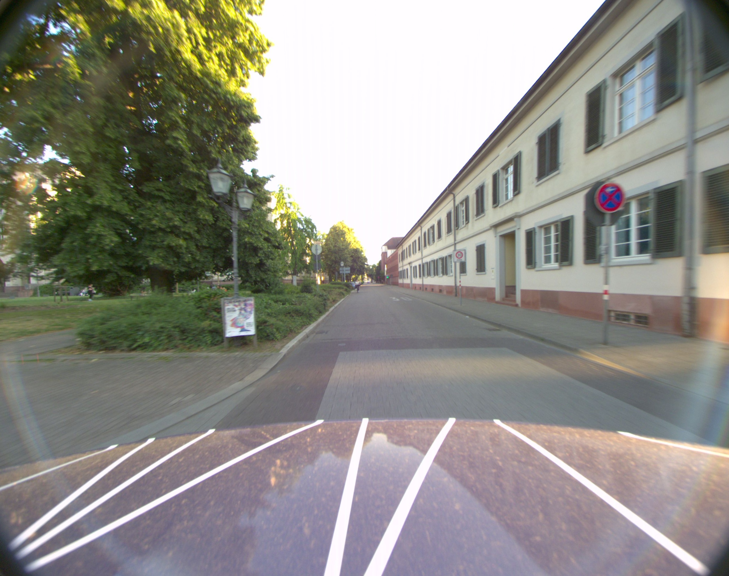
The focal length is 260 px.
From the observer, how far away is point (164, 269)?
34.4 ft

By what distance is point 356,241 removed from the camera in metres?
76.2

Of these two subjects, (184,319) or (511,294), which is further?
(511,294)

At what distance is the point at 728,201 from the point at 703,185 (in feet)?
1.85

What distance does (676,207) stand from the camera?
18.0 ft

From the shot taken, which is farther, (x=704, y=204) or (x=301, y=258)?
(x=301, y=258)

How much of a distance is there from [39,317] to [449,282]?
23852mm

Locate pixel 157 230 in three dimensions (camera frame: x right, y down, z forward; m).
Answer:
(-8.51, -2.47, 10.47)

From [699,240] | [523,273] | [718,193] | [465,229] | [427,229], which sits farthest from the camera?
[427,229]

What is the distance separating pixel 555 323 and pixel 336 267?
48040 mm

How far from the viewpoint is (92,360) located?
5756mm

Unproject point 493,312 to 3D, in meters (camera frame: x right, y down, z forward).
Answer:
(5.56, 0.92, 11.13)

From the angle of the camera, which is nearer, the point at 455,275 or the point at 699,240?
the point at 699,240

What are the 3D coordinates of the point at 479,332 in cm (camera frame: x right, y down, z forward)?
(359, 133, 809)

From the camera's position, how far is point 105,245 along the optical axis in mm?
9295

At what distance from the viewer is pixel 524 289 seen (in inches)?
435

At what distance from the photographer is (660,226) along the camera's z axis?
5747 mm

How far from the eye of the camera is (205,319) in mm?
8113

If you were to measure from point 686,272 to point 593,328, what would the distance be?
2.40 metres

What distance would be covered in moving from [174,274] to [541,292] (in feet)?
56.7

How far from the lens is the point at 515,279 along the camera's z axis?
42.8 ft

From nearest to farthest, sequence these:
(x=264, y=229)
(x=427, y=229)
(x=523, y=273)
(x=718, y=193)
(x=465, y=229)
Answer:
(x=718, y=193) → (x=523, y=273) → (x=264, y=229) → (x=465, y=229) → (x=427, y=229)

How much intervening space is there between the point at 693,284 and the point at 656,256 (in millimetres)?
890
